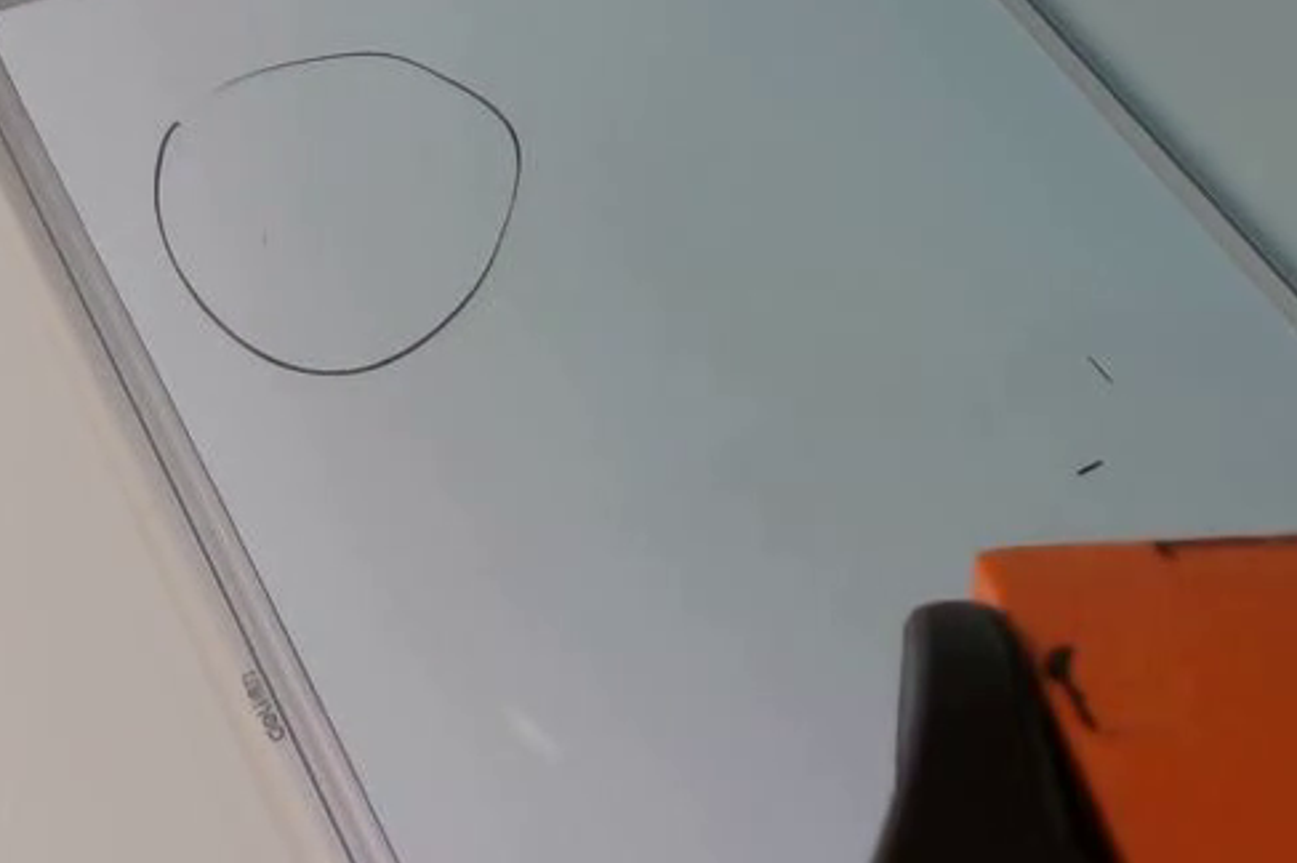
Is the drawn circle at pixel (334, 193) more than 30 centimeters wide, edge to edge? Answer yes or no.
no
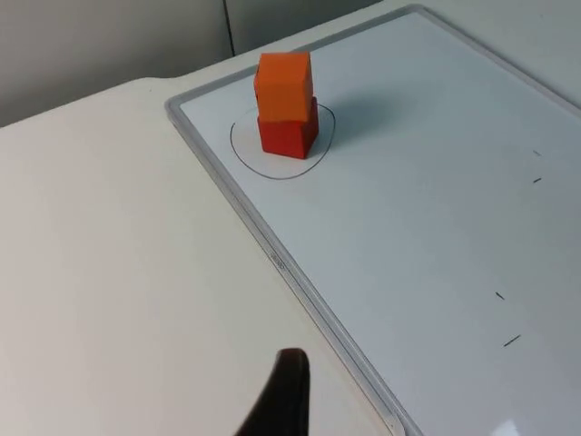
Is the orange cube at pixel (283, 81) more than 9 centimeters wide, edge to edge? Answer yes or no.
no
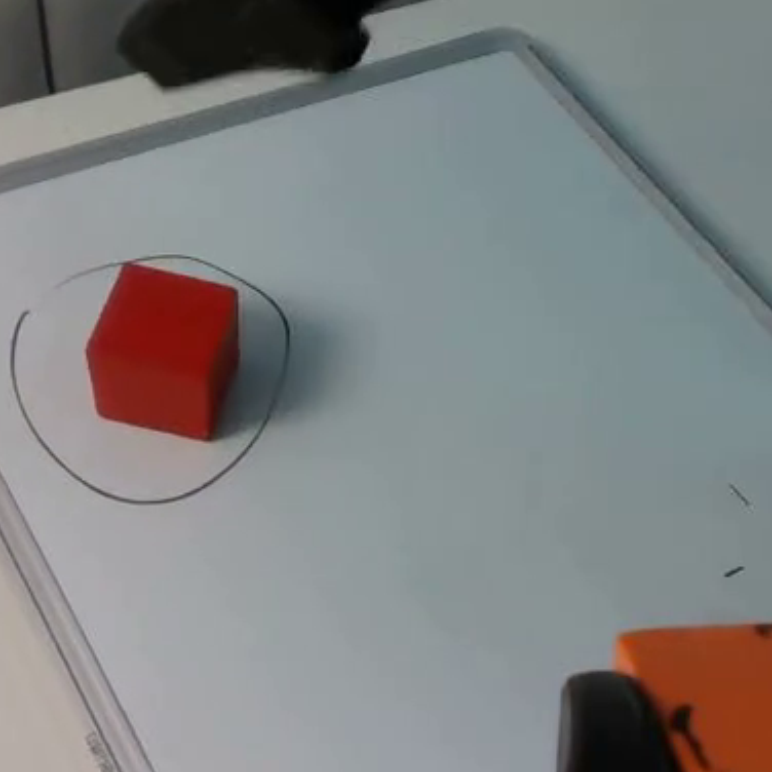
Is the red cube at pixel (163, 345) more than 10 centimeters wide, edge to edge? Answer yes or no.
no
